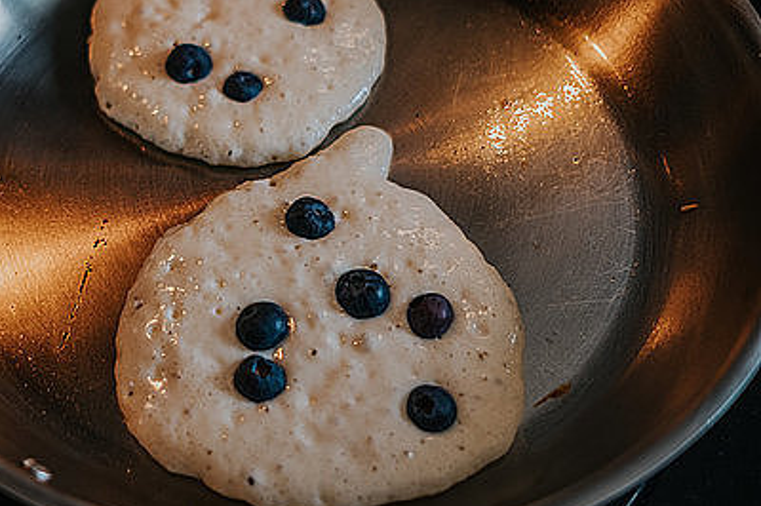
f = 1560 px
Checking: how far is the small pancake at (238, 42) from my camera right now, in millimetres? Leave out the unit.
505

